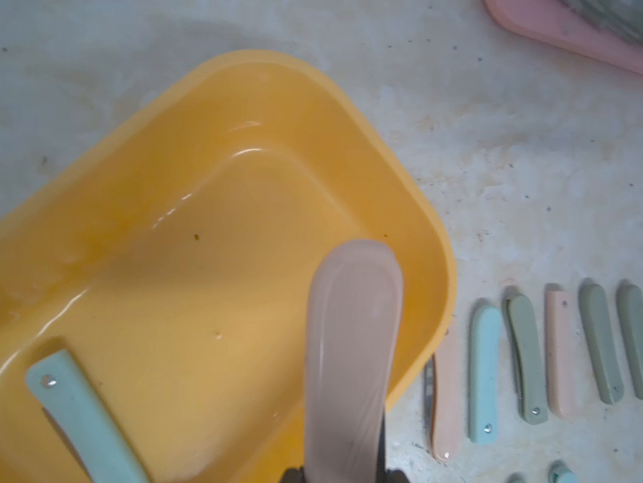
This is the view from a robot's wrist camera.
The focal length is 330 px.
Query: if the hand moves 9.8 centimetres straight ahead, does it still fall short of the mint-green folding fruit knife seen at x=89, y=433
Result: Nope
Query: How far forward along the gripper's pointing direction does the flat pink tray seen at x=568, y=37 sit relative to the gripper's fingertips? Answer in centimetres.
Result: 27.8
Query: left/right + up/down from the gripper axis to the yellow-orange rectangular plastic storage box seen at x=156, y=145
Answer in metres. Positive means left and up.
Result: 0.081, 0.072
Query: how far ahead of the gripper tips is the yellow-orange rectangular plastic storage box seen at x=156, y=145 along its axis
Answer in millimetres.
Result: 102
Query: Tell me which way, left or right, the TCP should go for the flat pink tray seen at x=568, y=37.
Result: right
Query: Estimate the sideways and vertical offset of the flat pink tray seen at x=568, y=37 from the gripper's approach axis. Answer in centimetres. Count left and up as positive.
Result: -20.2, 13.6
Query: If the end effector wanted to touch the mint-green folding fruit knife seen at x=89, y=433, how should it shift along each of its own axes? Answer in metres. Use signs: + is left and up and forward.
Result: 0.124, -0.053, 0.058
